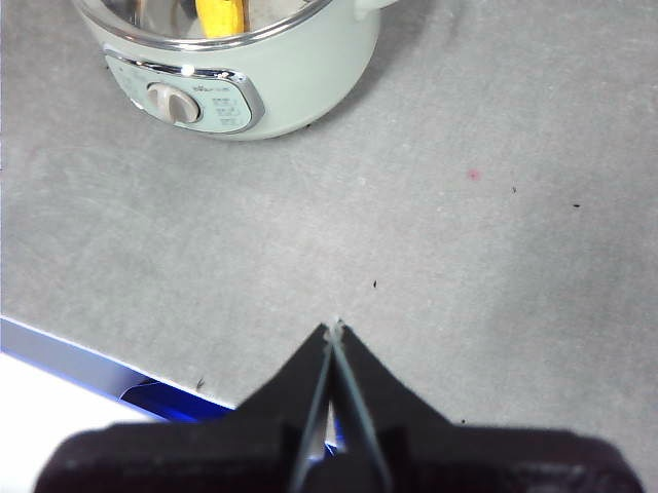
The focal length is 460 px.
> Please tell me the depth of the corn at (218,15) as seen from the camera. Answer in inches. Roughly is fine.
16
> Give the depth of the pot at (231,72) relative to the camera. Answer in inches. Roughly is fine.
13
> Give the depth of the spot at pixel (400,181) relative to the camera. Answer in inches. Roughly is fine.
16
> What's the depth of the spot at pixel (21,198) in this frame in inches? Roughly is fine.
17
> depth from camera for the spot at pixel (143,197)
Answer in inches. Roughly is fine.
17
